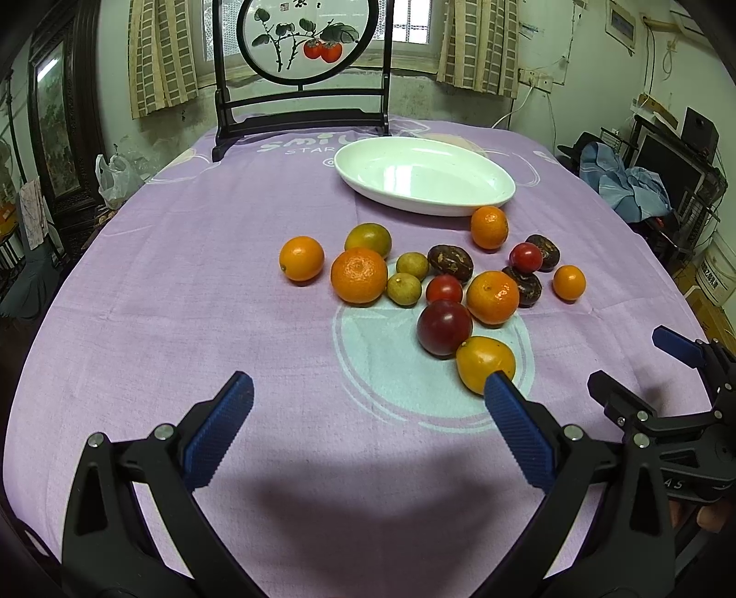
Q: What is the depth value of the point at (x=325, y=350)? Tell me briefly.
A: The scene depth at the point at (x=325, y=350) is 0.194 m.
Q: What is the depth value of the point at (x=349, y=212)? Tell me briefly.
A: The scene depth at the point at (x=349, y=212) is 0.313 m.
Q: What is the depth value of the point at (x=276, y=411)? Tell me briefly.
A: The scene depth at the point at (x=276, y=411) is 0.161 m.
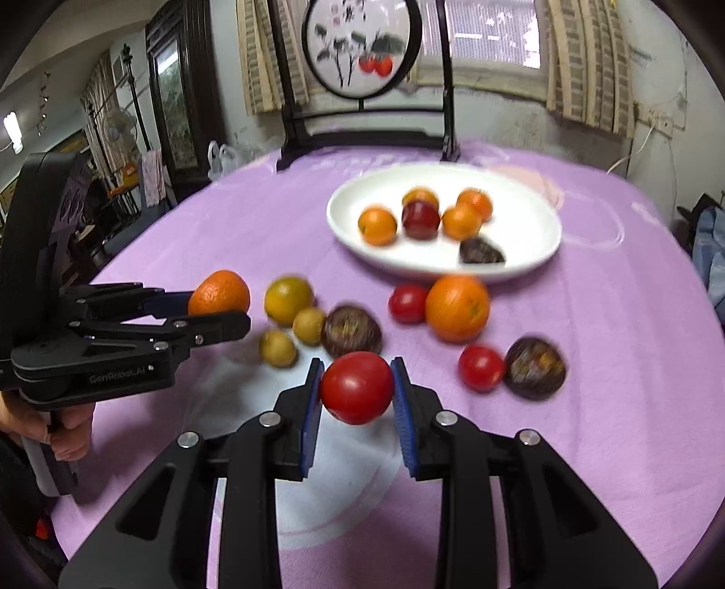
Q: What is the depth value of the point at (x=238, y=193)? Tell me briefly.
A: The scene depth at the point at (x=238, y=193) is 0.442 m.
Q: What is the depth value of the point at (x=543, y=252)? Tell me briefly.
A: The scene depth at the point at (x=543, y=252) is 0.205 m.
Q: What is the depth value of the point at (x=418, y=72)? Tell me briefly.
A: The scene depth at the point at (x=418, y=72) is 0.793 m.
